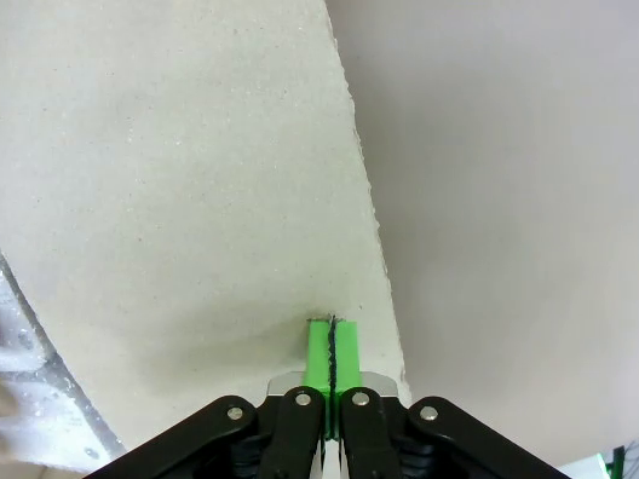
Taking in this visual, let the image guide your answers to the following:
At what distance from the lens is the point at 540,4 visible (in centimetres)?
16.6

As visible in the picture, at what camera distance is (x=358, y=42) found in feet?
0.589

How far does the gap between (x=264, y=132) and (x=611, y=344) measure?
273 millimetres

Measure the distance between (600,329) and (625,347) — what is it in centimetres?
3.5

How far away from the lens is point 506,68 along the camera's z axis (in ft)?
0.593

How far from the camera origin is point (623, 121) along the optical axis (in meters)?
0.186

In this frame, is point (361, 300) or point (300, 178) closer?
point (300, 178)

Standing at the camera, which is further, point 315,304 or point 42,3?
point 315,304

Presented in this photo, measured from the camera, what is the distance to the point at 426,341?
248 millimetres

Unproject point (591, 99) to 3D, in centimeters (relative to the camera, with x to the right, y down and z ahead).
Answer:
(13.6, -6.9, 18.3)

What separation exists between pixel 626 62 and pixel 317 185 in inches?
7.18

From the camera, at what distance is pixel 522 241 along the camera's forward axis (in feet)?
0.716

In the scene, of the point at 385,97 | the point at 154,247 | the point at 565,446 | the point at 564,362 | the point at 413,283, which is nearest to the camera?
the point at 154,247

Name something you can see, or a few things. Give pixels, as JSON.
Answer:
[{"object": "wrap", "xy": [23, 336]}]

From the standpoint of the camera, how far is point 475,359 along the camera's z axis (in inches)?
10.01

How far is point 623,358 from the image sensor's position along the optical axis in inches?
10.00

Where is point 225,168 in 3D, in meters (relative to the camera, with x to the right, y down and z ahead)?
(-0.025, -0.019, 0.114)

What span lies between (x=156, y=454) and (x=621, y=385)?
0.328m
